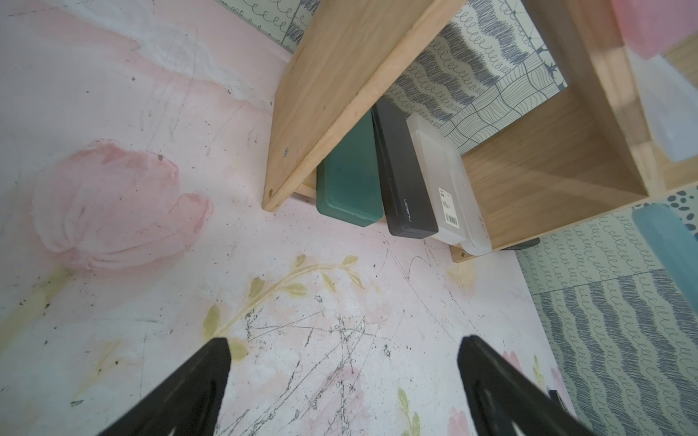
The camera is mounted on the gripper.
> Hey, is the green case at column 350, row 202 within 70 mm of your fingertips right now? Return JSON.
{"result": false}
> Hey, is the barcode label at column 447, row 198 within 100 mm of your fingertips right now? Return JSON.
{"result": false}
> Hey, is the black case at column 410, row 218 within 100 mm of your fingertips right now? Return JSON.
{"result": false}
